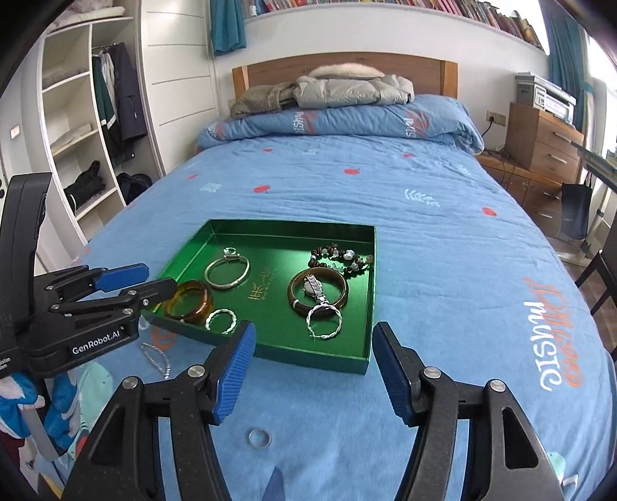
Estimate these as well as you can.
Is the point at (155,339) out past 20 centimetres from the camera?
Yes.
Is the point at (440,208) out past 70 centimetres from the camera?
No.
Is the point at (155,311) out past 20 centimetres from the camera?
Yes.
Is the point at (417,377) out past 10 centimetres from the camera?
No.
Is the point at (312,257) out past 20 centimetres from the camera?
Yes.
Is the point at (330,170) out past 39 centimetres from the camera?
Yes.
